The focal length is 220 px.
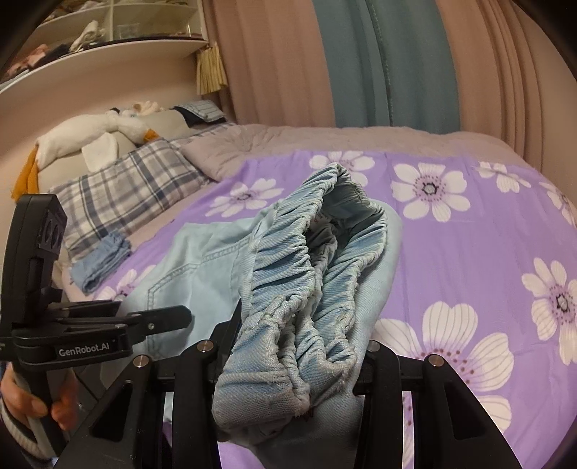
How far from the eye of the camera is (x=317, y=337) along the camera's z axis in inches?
2.89

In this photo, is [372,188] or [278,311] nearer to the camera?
[278,311]

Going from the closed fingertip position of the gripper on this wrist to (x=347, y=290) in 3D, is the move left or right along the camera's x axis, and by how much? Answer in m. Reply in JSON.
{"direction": "right", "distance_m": 0.023}

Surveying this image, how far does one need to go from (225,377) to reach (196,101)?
1753 mm

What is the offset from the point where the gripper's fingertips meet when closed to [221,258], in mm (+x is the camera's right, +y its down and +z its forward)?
(-58, -28, 54)

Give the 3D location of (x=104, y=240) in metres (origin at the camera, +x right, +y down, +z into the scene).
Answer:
(-0.604, -0.023, 0.550)

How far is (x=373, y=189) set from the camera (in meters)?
0.554

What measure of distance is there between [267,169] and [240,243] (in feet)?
2.266

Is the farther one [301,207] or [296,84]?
[296,84]

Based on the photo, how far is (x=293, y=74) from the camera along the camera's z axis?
1.179 metres

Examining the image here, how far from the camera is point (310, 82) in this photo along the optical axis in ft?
3.864

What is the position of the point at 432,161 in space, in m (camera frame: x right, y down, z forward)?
(0.449, -0.270, 0.549)

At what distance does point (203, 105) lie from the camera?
1.260 metres

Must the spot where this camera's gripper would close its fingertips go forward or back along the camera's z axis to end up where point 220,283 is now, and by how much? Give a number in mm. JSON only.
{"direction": "forward", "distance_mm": 41}

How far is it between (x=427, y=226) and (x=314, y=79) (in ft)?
4.284

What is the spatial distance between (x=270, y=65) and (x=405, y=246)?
1.546 m

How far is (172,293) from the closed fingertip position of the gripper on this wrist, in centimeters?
10.8

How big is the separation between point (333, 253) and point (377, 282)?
0.081ft

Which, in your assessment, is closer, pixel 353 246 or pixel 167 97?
pixel 353 246

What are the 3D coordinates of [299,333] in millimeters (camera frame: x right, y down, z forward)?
(4, 31, 76)

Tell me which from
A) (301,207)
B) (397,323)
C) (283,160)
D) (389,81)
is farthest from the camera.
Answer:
(389,81)

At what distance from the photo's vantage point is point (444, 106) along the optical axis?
87.4 centimetres

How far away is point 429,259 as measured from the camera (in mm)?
338

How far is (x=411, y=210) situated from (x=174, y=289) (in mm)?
511

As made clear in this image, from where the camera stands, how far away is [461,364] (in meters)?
0.176

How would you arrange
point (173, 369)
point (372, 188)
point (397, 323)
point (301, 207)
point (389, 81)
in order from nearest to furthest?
1. point (173, 369)
2. point (301, 207)
3. point (397, 323)
4. point (372, 188)
5. point (389, 81)

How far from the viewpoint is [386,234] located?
105 mm
